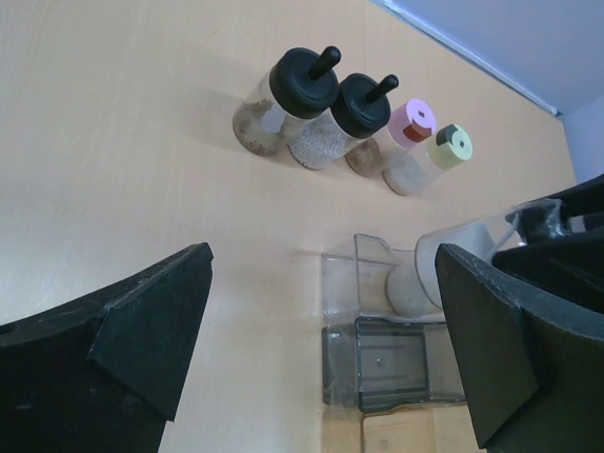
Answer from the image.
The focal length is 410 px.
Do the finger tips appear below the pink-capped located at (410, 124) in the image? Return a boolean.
True.
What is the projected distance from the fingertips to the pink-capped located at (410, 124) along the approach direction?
0.265 meters.
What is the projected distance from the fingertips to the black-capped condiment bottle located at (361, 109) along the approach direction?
0.241 meters.
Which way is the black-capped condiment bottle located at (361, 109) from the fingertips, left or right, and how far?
0.028 meters to the right.
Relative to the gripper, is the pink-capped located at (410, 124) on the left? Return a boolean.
False
